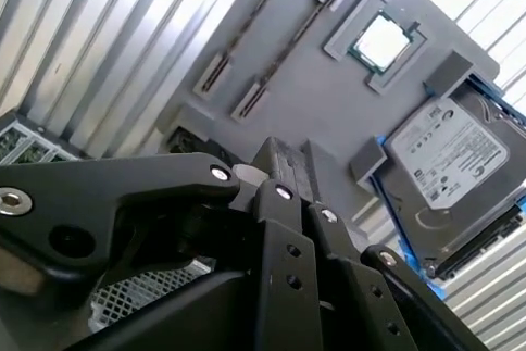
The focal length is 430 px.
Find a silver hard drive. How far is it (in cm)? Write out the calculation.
Location: (465, 162)
Endpoints: (401, 229), (517, 121)
Size in pixels = sqrt((517 - 401)^2 + (229 - 121)^2) = 158 px
Actual size ≈ 10.0 cm
Depth = focal length * actual size / size in pixels = 430 * 10.0 / 158 = 27.2 cm
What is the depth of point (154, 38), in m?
0.341
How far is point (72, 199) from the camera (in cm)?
7.7
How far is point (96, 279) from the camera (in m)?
0.067
